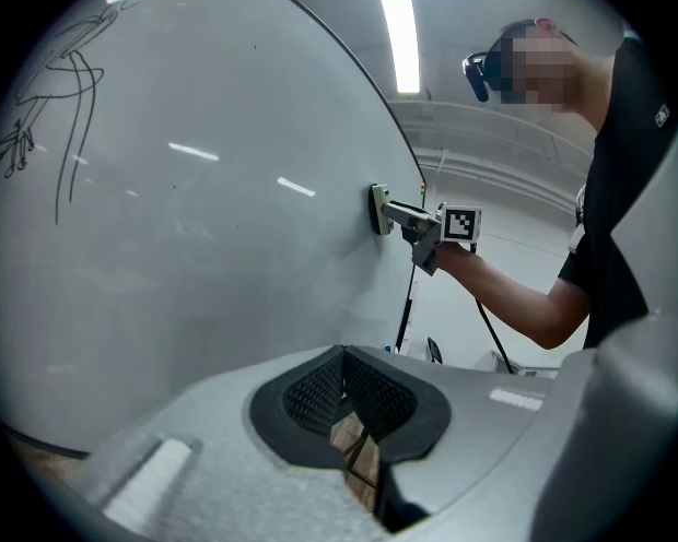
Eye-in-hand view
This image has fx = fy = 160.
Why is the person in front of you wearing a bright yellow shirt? The person's shirt is black, not bright yellow.
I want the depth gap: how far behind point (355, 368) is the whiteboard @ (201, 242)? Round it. about 0.06 m
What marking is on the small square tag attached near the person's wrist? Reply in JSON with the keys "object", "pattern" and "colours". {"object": "square tag", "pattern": "blocky fiducial marker", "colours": ["black", "white"]}
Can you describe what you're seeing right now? A person wearing a headset is using a hand-held gripper to press an eraser against a large whiteboard with black scribbles on it, while your own gripper jaws are in the foreground.
